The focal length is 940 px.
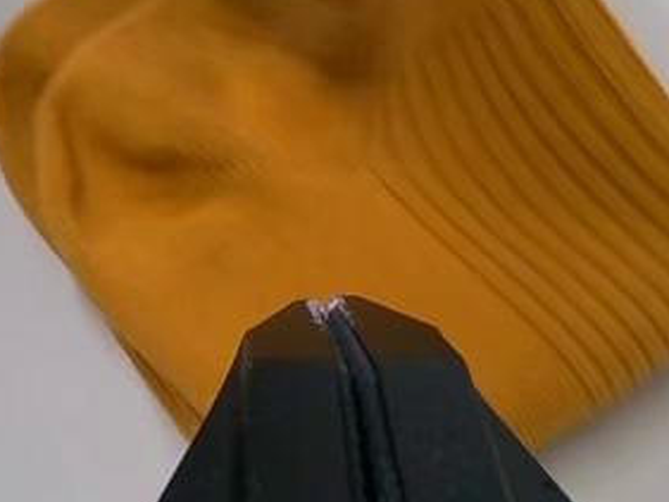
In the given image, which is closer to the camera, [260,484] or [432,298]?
[260,484]

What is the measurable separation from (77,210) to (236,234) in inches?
1.08

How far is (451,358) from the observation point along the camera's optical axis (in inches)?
3.09

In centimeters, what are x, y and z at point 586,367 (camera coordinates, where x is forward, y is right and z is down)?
(12.8, 3.3, 1.6)

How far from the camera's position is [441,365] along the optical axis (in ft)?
0.252

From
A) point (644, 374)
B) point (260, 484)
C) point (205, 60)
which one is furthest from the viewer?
point (205, 60)

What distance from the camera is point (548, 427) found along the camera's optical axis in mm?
128

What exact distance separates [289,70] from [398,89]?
0.068ft

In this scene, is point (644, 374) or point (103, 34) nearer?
point (644, 374)

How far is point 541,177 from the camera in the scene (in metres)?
0.140

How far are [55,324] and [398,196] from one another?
0.194 ft

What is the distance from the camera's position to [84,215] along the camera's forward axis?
0.149 metres

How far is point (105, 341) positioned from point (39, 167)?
0.104 ft

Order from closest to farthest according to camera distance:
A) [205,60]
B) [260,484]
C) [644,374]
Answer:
[260,484]
[644,374]
[205,60]

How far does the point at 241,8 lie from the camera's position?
6.68 inches

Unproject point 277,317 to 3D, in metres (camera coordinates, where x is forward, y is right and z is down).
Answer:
(0.091, -0.006, 0.007)

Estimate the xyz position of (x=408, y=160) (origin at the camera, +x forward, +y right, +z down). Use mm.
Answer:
(149, 11, -14)

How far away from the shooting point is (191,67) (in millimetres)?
160

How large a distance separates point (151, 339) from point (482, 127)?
0.060m

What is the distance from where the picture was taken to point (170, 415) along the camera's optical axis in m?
0.140

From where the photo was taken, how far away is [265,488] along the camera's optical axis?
0.065 meters

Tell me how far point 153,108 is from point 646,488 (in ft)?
0.308

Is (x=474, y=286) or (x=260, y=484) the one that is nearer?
(x=260, y=484)
